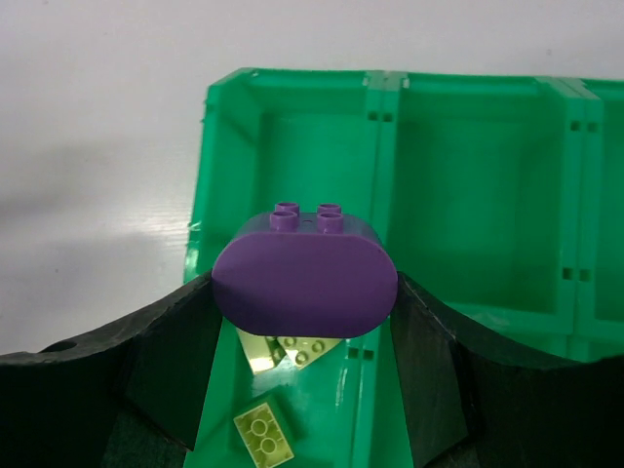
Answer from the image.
Q1. For moving the purple lego near (297, 273) to the green tray near (484, 177), state the direction in the image: up or down.
A1. up

Q2. Does the purple lego near (297, 273) measure under 0.09 meters across? Yes or no?
A2. yes

Q3. In this wrist-camera shot, is the green tray near (484, 177) to the right or the left of the purple lego near (297, 273)?
A3. right

Q4. From the camera's point of view, does the green tray near (484, 177) need to move closer or farther to get to the purple lego near (297, 273)?
A4. closer

